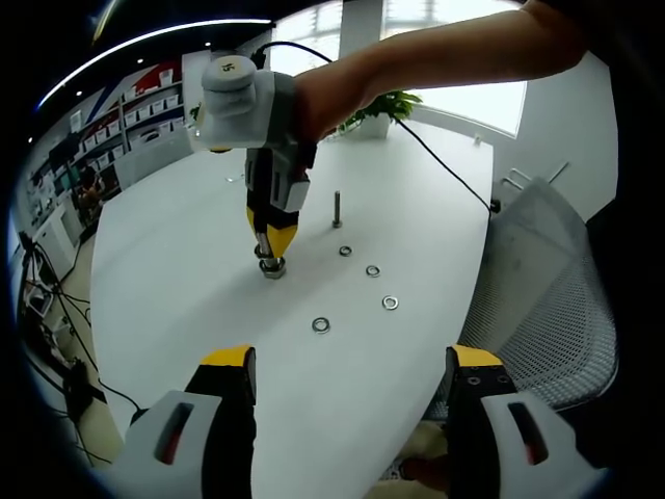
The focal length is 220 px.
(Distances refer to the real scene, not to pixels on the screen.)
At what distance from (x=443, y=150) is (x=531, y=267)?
83.3 centimetres

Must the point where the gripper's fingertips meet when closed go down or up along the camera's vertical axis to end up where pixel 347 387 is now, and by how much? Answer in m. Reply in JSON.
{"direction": "down", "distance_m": 0.063}

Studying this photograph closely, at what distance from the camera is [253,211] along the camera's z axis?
9.19 inches

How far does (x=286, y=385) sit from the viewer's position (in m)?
0.172

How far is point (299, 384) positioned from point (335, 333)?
66 mm

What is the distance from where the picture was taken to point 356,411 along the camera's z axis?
0.157m

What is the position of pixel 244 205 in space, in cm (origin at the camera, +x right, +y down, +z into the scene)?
(-19.9, -9.9, 40.4)

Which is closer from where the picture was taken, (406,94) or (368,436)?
(368,436)

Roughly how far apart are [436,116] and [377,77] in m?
2.350

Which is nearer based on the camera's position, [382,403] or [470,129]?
[382,403]

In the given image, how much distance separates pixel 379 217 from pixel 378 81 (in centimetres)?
25.8

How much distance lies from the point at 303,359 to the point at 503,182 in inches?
69.88

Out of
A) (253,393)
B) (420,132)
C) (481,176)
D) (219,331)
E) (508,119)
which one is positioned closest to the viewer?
(253,393)

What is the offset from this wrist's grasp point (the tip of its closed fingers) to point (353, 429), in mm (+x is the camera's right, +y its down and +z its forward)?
(5, 91, 28)

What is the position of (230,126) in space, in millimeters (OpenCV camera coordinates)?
(-79, -89, 118)

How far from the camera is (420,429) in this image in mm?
142

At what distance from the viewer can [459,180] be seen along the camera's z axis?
1.928 ft

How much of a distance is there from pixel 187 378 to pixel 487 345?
33.0 centimetres

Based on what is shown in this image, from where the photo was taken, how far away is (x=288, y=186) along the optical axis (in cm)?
18.0

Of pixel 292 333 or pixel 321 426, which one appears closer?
pixel 321 426

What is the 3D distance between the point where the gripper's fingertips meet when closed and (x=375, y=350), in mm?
101

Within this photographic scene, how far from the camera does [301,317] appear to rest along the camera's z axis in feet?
0.752

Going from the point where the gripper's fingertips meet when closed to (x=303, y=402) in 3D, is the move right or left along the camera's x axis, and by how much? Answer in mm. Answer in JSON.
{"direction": "left", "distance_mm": 39}

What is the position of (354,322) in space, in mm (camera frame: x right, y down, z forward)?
(12, 73, 229)

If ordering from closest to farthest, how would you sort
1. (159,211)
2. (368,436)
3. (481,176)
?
(368,436)
(159,211)
(481,176)

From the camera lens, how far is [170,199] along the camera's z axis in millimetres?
437

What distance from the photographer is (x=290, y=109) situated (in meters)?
0.140
